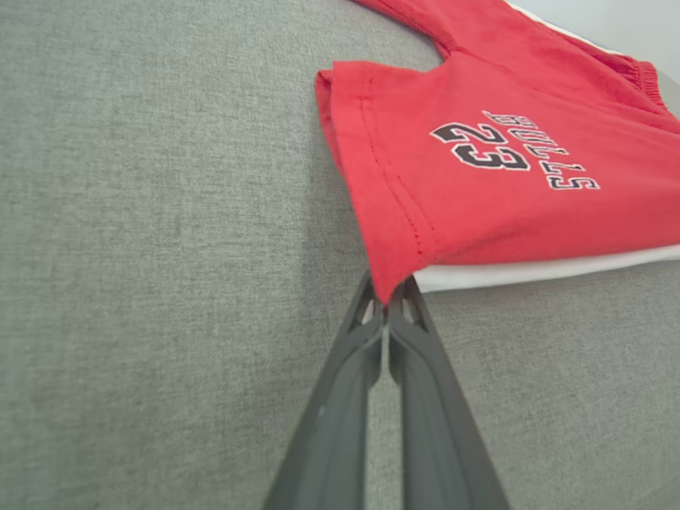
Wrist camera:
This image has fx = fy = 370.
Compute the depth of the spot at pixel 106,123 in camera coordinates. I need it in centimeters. 12.7 cm
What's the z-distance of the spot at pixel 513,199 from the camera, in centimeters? 12.7 cm
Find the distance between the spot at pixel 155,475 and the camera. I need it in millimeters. 98 mm
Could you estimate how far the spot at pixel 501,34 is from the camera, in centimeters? 23.8 cm
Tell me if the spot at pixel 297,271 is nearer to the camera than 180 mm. yes
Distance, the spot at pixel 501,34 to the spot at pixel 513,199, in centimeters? 18.0 cm
